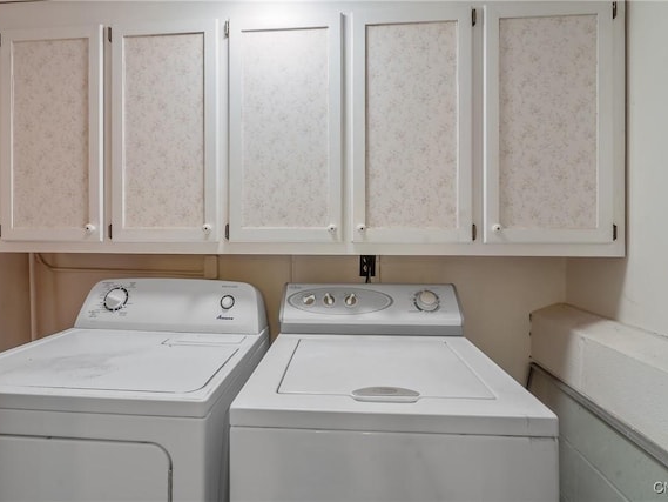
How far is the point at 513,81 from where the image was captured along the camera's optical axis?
4.58 ft

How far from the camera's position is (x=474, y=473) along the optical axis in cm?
85

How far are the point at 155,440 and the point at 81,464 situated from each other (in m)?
0.20

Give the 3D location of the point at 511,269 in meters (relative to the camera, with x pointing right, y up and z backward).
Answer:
(0.79, -0.08, -1.79)

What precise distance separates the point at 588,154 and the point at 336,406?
1.21 metres

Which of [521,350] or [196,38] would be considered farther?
[521,350]

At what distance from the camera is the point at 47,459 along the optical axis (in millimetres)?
943

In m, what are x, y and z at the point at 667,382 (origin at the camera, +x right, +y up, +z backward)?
(0.83, -0.33, -1.00)

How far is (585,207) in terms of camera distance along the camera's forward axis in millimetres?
1390

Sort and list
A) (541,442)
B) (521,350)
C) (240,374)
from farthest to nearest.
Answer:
(521,350) → (240,374) → (541,442)

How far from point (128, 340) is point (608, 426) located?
1.63 meters

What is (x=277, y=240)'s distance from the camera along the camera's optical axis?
145cm

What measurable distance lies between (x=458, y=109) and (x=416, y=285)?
2.27ft

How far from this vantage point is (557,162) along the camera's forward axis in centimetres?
139

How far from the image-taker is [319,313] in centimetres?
156

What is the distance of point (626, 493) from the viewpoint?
116 cm

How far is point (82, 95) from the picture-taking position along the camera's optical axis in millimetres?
1493

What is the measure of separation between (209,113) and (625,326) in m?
1.63

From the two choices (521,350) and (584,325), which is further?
(521,350)

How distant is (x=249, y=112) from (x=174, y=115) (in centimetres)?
29

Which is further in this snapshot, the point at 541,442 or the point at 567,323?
the point at 567,323

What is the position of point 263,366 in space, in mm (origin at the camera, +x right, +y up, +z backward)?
(-207, -336, -1146)

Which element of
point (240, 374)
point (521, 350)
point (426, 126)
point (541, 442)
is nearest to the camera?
point (541, 442)
